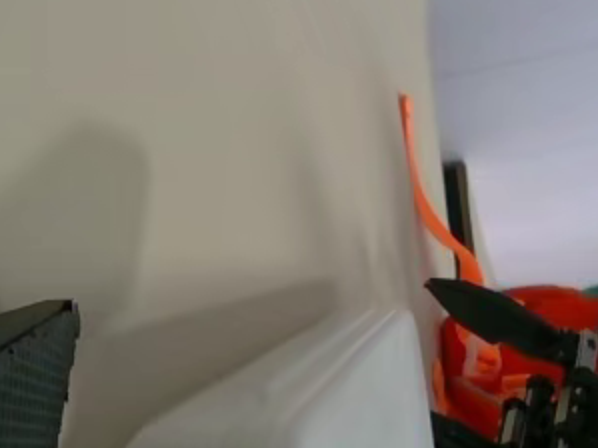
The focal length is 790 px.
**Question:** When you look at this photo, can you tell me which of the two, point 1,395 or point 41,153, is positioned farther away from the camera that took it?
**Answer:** point 41,153

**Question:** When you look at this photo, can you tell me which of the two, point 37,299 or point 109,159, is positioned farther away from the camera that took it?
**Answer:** point 109,159

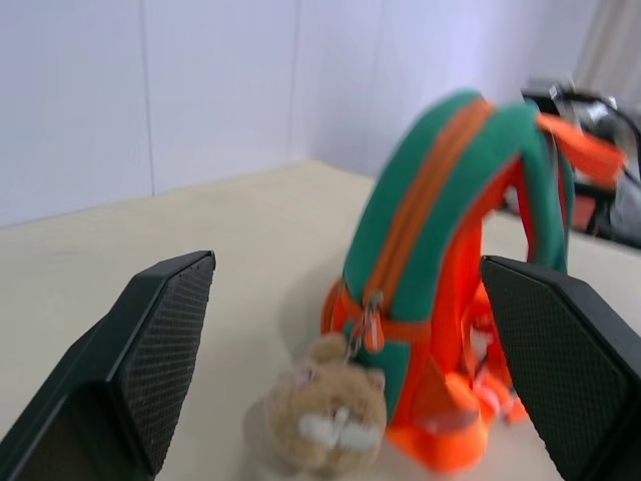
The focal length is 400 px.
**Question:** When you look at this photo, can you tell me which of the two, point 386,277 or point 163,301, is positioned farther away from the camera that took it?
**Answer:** point 386,277

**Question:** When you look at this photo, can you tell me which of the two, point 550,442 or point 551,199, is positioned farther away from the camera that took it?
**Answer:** point 551,199

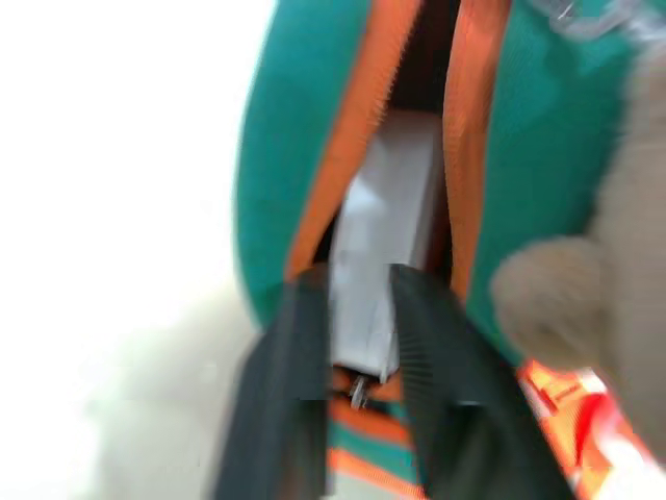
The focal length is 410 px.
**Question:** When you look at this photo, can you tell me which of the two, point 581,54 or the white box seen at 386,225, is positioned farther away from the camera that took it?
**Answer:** the white box seen at 386,225

